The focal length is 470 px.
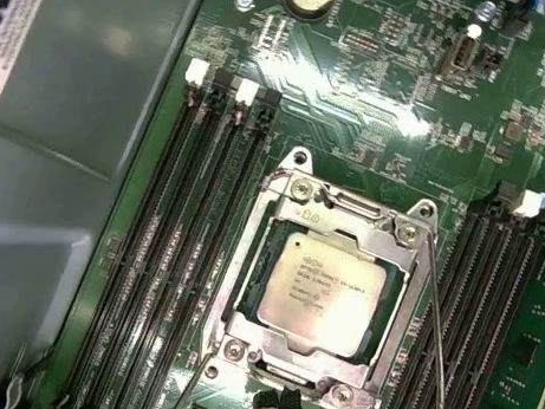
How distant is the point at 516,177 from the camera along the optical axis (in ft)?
0.662

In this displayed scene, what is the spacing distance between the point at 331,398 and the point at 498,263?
8.7 centimetres

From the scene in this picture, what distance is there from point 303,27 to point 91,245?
0.412 ft

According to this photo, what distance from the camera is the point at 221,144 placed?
190mm

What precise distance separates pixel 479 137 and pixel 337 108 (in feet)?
0.197

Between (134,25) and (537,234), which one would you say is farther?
(537,234)

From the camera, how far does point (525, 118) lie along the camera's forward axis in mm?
203

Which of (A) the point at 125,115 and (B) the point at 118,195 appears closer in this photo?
(A) the point at 125,115

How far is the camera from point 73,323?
0.183 metres

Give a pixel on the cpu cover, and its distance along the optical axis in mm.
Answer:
(323, 293), 183 mm

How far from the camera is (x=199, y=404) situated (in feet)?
0.602

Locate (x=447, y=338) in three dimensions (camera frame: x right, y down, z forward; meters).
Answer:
(0.069, 0.054, 0.190)

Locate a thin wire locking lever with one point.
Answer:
[436, 336]

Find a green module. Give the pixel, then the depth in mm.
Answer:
(525, 369), 174 mm

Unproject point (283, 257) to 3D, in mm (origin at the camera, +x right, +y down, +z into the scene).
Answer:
(4, 21, 183)

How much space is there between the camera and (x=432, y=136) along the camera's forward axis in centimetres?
20.0

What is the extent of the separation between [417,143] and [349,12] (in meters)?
0.062

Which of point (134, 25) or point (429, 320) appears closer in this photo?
point (134, 25)

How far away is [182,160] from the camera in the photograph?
190 millimetres

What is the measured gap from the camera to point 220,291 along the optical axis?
187 mm
